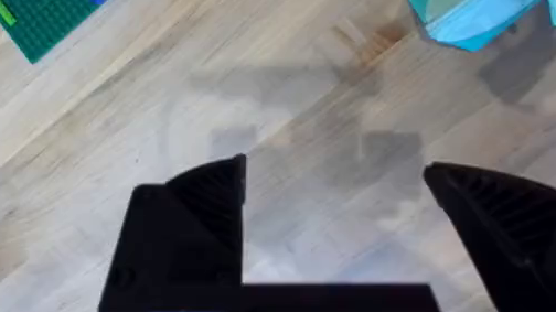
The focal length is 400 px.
How far does the camera sit from pixel (427, 114)? Reply in plain English. Pixel (427, 114) sits about 37.0 cm away.
Could you check if pixel (0, 260) is closer to the camera than 50 cm? Yes.
Any idea how far pixel (79, 28) is from pixel (224, 81)? Reply in plain English. It's about 14.9 cm.
Report the depth value at pixel (96, 245). Reply in plain English. Roughly 38.8 cm.
What is the depth value of pixel (79, 28)? Reply in plain English. Somewhere near 36.9 cm.
Checking: how far is pixel (224, 81) from my camera right now? Reply in plain English. Close to 37.1 cm.
